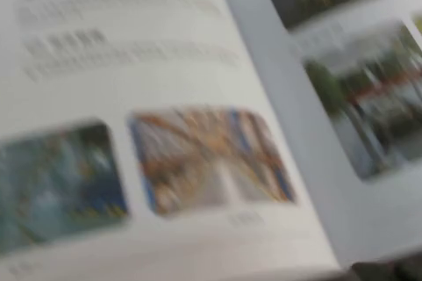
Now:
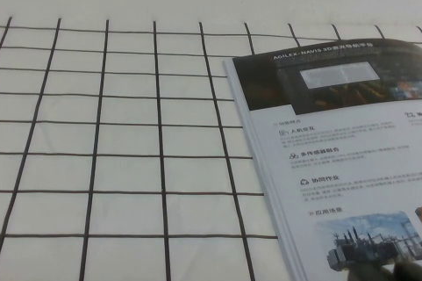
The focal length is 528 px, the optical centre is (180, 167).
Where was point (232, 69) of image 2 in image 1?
out of view
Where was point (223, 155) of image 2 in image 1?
out of view
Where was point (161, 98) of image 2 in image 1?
out of view
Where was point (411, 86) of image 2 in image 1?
out of view
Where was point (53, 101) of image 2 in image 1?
out of view
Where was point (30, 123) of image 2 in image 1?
out of view
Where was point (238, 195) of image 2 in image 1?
out of view
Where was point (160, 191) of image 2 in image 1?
out of view
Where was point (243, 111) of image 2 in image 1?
out of view
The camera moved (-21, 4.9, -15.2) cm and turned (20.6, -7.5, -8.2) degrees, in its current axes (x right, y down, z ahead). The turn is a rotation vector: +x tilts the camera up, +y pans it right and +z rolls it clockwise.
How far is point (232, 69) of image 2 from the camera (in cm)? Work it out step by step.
In image 1: out of view, so can't triangulate
Estimated depth ≈ 51.3 cm
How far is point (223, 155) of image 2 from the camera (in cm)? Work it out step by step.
In image 1: out of view, so can't triangulate
Estimated depth ≈ 41.4 cm
